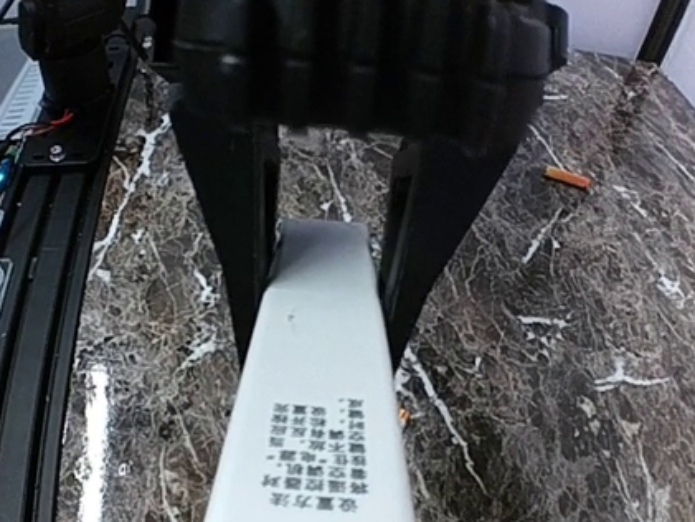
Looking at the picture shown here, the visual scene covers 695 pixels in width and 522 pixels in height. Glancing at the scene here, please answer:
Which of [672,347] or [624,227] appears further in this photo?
[624,227]

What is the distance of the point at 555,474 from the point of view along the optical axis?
0.315m

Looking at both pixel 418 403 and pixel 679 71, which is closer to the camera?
pixel 418 403

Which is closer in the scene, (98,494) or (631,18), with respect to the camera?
(98,494)

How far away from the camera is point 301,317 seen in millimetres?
121

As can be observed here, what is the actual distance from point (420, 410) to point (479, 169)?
23.7 centimetres

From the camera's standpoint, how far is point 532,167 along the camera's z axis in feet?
1.642

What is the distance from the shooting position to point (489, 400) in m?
0.343

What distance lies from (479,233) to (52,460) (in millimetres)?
340

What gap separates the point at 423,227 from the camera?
0.428 ft

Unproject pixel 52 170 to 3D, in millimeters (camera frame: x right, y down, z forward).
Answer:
(-241, -76, 417)

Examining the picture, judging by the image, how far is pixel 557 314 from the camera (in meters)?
0.394

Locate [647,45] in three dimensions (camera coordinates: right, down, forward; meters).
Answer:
(0.466, -0.330, 0.748)

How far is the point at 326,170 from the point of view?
45.8 cm

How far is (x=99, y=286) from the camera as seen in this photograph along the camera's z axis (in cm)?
35.6

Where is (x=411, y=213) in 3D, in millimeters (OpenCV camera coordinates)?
(15, -11, 130)

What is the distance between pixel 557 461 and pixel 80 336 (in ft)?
1.018

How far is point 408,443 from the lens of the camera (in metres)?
0.317

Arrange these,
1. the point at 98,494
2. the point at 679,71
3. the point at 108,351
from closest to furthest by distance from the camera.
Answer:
the point at 98,494, the point at 108,351, the point at 679,71

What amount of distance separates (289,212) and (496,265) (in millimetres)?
160

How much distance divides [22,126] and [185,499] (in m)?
0.352

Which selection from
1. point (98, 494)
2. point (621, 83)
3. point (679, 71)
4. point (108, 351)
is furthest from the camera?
point (679, 71)

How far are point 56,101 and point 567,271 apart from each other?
0.456 meters
